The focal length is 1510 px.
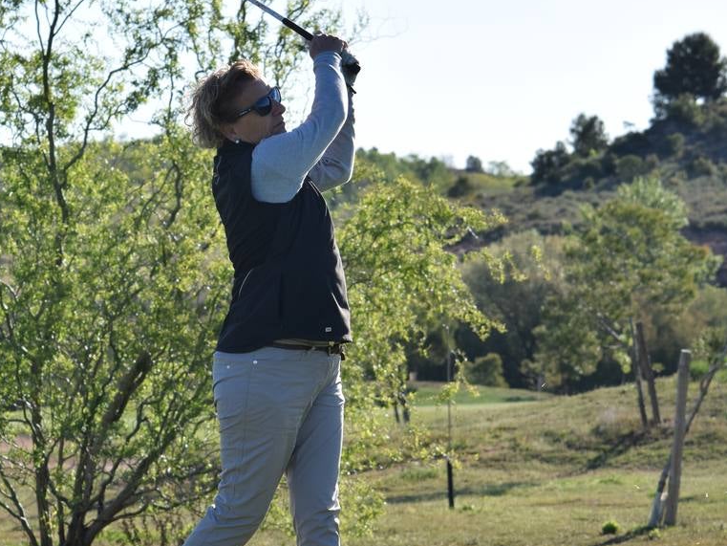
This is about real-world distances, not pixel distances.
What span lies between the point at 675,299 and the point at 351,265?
3909 cm

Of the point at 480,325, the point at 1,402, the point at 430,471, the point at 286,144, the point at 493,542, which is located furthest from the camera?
the point at 430,471

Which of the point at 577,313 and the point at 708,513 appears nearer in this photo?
the point at 708,513

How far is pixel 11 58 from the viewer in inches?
791

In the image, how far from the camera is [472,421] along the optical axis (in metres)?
59.3

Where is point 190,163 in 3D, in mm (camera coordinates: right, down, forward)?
(-2238, -1412, 19479)

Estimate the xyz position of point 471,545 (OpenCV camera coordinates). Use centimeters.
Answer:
(224, 565, 3133)

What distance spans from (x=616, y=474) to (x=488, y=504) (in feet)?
26.5

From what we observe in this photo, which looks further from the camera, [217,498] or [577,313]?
[577,313]

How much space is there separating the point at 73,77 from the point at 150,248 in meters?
3.03

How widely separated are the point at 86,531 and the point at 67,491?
2.84 ft

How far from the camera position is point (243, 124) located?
592 cm

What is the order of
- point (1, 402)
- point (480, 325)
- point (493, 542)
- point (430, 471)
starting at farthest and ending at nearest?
point (430, 471) > point (493, 542) > point (480, 325) > point (1, 402)

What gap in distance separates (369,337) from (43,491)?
467cm

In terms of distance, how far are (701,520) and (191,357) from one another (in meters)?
19.0

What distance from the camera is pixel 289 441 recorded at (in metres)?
5.71

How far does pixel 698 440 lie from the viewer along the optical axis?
5040cm

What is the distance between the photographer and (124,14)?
20261mm

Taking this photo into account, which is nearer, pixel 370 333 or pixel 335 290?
pixel 335 290

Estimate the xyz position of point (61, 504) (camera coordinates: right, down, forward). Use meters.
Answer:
(-3.77, 2.89, 18.58)

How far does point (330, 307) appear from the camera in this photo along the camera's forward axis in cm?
565

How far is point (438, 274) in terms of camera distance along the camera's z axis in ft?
65.9

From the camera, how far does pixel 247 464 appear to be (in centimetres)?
570
